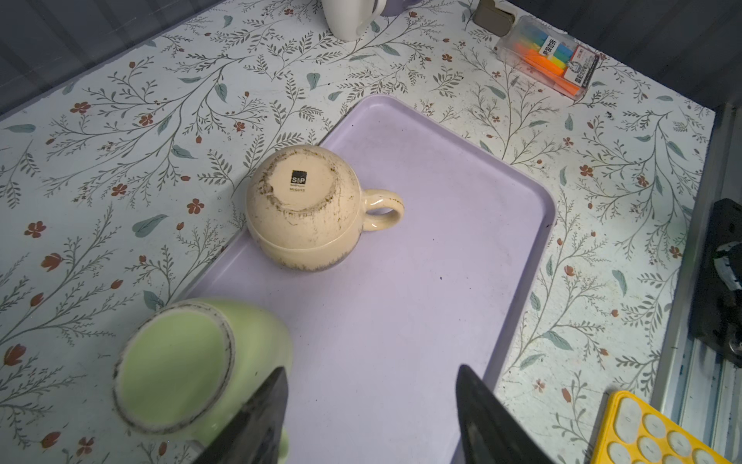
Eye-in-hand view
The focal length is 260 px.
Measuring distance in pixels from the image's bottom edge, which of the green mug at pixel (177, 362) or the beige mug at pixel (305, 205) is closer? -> The green mug.
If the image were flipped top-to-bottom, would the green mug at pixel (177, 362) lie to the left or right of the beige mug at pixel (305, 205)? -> Left.
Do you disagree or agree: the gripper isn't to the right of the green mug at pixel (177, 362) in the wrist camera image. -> Disagree.
